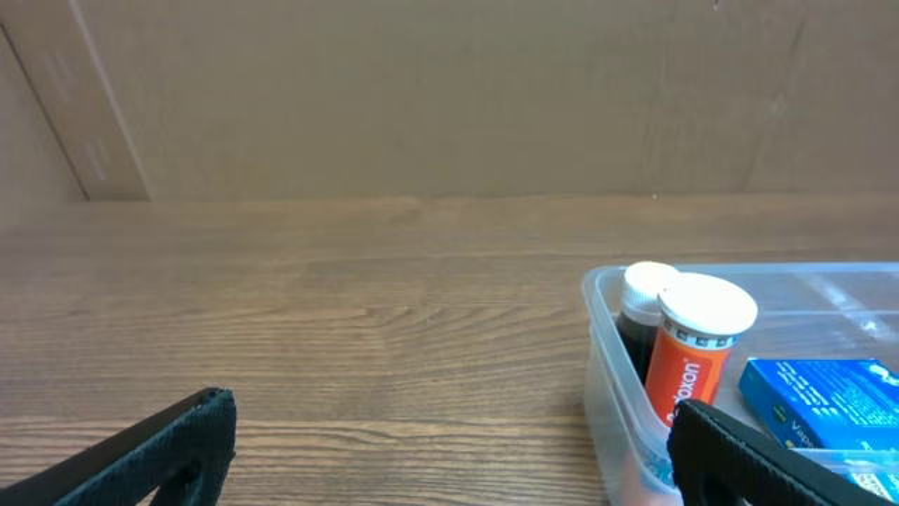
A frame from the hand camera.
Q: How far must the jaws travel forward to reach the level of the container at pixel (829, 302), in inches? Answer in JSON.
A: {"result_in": 6.5}
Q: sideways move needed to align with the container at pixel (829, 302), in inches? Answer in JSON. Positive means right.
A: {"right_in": 9.1}
